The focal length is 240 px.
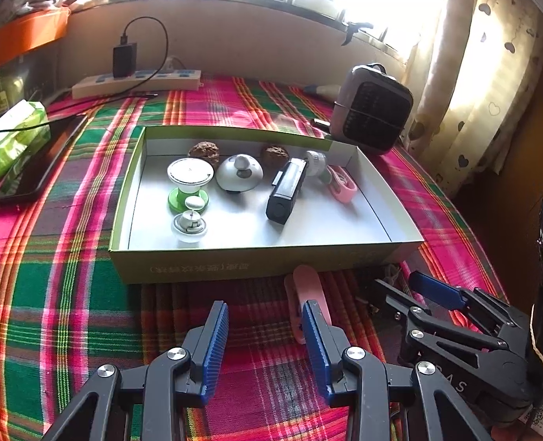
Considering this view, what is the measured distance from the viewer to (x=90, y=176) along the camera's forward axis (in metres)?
0.185

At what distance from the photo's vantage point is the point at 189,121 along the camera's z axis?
28.6 centimetres

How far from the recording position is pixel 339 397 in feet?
0.194

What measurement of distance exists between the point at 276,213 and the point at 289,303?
2.84 inches

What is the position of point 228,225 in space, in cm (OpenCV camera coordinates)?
(-3.3, 0.4, 18.4)

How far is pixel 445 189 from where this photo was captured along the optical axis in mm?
795

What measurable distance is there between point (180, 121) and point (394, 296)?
30.3 cm

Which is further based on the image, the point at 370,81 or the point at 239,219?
the point at 370,81

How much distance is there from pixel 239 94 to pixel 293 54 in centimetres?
21.8

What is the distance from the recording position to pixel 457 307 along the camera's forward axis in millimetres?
140

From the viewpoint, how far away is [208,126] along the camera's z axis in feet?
0.708

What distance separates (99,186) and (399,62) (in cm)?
77.6

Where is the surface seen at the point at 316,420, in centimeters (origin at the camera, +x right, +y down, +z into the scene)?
(2.8, 11.5, 10.4)

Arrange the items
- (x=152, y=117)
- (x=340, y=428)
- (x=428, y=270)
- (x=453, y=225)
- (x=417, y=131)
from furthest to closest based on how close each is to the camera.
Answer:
(x=417, y=131)
(x=453, y=225)
(x=152, y=117)
(x=428, y=270)
(x=340, y=428)

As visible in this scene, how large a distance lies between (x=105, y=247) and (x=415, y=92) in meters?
0.662

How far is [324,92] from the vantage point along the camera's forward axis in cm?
50.7

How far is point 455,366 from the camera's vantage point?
6.8 cm

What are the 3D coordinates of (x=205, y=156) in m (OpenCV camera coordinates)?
(-0.056, -0.057, 0.201)

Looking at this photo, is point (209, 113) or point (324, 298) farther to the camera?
point (209, 113)

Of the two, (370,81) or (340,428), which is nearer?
(340,428)

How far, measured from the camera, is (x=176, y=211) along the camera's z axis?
0.573 feet

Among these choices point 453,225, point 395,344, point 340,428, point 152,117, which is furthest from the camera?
point 453,225

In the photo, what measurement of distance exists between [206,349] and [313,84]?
0.640 metres
